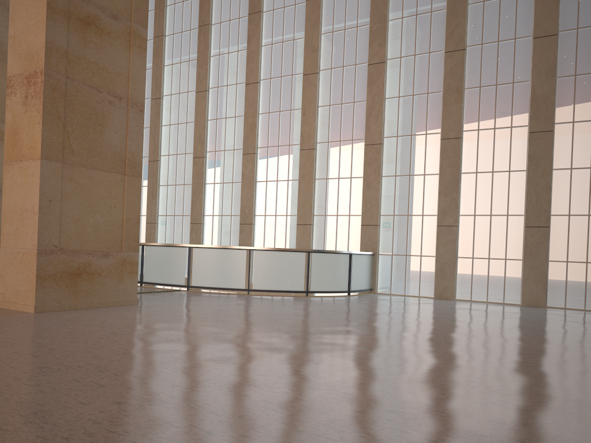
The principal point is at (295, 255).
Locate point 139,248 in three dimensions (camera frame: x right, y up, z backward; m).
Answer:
(-6.27, 0.24, -20.60)

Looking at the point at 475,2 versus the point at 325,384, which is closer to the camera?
the point at 325,384

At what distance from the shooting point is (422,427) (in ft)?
16.1

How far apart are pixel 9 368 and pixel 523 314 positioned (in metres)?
14.2

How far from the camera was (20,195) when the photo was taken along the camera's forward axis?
39.4 ft

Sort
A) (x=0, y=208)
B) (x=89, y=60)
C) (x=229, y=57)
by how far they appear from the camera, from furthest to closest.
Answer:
(x=229, y=57)
(x=0, y=208)
(x=89, y=60)

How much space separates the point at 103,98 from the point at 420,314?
10412mm

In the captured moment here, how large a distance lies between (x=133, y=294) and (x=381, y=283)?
11.3 metres

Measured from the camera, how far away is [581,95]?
59.9 feet

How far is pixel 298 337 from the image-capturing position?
388 inches

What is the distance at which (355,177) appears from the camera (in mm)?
22601

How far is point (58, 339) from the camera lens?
8.60m

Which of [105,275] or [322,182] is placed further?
[322,182]

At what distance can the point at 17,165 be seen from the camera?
1208 centimetres

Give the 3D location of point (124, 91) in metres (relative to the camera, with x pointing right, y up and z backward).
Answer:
(-4.56, 4.38, -13.66)

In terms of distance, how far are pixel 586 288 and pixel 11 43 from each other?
1912cm

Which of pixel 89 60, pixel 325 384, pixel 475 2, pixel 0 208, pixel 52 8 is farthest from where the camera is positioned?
pixel 475 2

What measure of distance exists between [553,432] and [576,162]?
638 inches

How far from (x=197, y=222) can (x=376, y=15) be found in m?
13.2

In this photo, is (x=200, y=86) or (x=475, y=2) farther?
(x=200, y=86)

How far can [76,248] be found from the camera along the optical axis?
12565mm

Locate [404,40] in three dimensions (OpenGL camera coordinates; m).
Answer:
(4.63, 9.09, -21.60)

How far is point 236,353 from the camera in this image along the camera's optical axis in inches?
318
